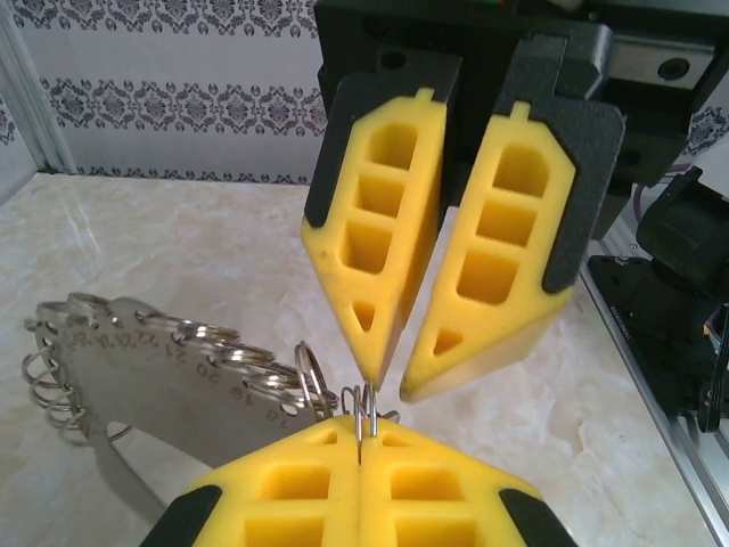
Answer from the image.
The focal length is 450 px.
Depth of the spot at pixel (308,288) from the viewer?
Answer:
roughly 46.5 centimeters
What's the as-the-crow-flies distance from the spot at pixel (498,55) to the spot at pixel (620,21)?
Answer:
roughly 2.9 centimeters
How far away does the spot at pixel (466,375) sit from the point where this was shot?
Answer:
roughly 9.6 centimeters
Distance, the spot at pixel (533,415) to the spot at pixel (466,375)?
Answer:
roughly 30.1 centimeters
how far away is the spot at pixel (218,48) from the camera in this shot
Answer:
roughly 58.7 centimeters
